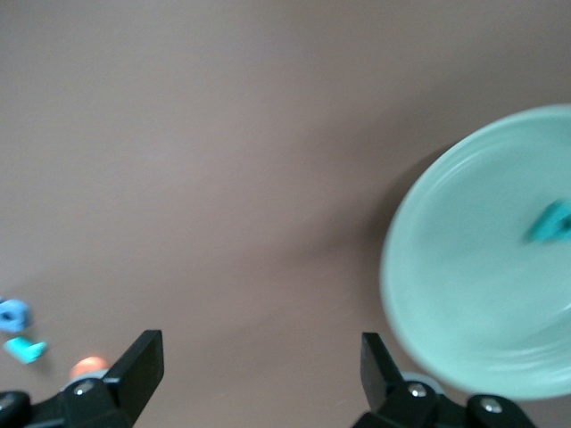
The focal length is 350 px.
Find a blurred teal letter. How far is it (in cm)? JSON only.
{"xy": [550, 223], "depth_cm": 23.3}
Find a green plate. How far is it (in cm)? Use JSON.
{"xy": [464, 285], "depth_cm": 25.3}
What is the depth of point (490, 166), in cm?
23.2
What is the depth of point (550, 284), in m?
0.248
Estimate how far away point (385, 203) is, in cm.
24.8
